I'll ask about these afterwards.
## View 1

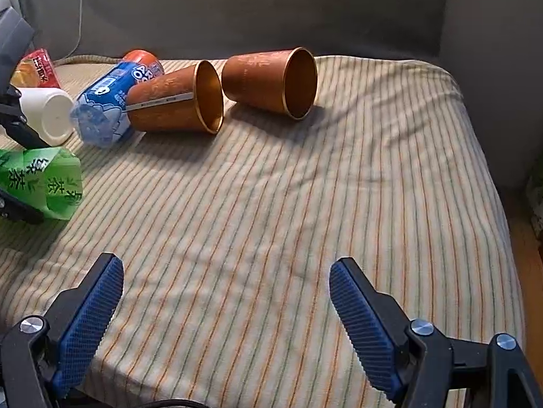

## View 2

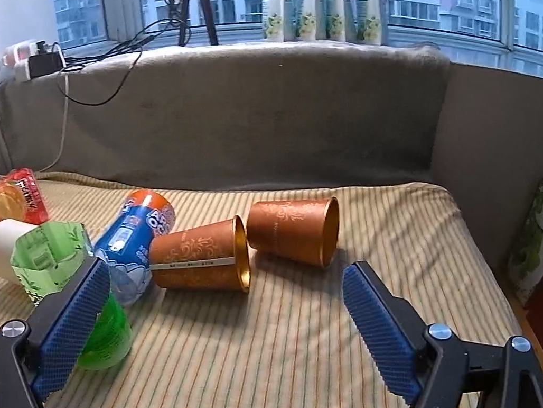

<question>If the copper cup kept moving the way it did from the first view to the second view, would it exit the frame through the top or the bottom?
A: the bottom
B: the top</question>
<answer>A</answer>
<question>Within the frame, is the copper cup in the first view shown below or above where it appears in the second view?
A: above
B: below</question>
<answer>A</answer>
